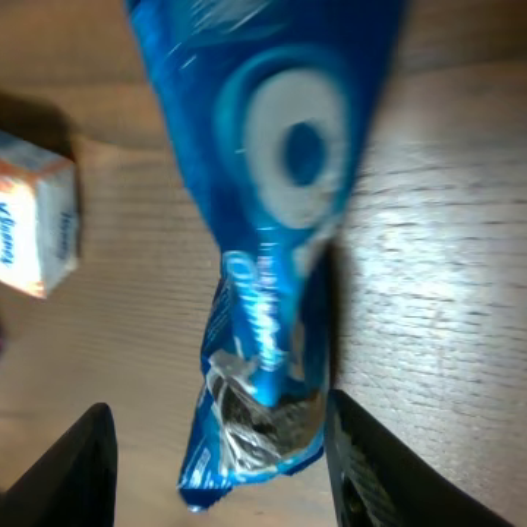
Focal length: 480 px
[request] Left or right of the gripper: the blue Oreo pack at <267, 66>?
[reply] Right.
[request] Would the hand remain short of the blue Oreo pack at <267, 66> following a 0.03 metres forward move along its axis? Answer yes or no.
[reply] No.
